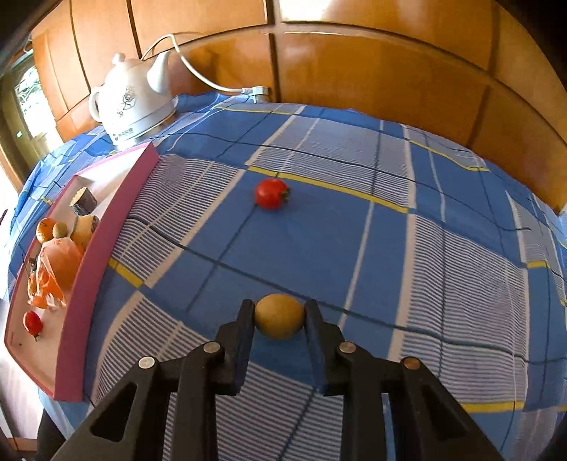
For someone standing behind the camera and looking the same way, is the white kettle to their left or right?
Left
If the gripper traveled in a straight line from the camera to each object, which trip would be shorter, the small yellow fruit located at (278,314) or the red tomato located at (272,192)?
The small yellow fruit
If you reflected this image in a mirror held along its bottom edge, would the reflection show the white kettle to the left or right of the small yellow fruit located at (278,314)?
Left
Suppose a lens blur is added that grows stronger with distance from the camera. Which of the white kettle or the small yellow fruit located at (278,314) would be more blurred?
The white kettle
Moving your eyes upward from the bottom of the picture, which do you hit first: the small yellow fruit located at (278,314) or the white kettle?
The small yellow fruit
